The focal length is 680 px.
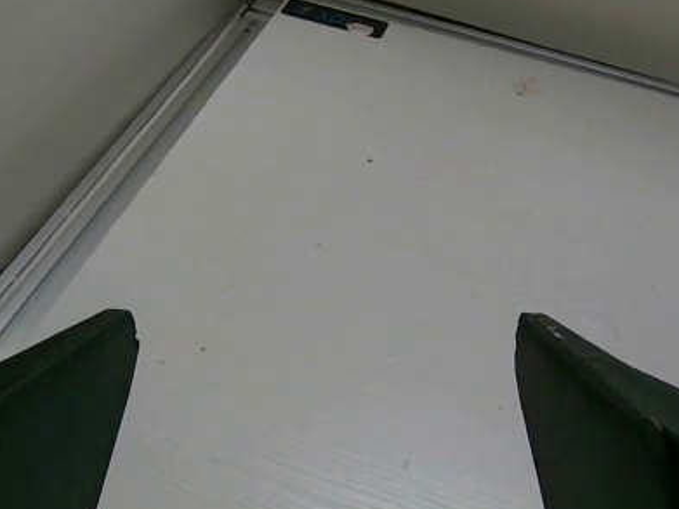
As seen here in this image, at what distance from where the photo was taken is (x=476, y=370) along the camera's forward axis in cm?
45.1

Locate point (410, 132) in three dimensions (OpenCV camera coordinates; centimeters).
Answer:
(6.2, -10.6, 59.5)

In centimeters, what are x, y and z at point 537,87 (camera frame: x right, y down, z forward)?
(19.1, -16.1, 65.4)

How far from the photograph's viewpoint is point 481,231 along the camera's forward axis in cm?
52.9

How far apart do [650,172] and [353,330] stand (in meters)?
0.315

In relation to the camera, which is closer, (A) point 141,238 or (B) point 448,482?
(B) point 448,482

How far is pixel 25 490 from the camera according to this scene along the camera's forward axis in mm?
102

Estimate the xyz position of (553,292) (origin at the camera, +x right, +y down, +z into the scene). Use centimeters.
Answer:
(15.6, 2.8, 49.7)

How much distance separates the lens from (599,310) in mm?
490

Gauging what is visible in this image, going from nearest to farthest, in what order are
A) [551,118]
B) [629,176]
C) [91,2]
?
[91,2], [629,176], [551,118]

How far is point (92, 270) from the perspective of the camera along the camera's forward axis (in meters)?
0.479

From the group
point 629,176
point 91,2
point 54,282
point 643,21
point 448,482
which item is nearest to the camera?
point 448,482

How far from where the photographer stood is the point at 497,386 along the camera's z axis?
1.459 ft

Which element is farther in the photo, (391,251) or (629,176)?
(629,176)

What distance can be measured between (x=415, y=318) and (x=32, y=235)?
0.318 metres

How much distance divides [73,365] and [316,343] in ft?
1.117

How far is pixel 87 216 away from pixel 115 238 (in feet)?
0.146

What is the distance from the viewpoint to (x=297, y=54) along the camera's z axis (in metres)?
0.656

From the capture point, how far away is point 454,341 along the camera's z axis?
1.523 ft

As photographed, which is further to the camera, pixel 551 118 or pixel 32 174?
pixel 551 118

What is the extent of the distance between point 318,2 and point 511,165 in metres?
0.290

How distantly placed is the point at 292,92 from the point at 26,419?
0.544 m

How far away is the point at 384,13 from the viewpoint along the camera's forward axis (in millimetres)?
716
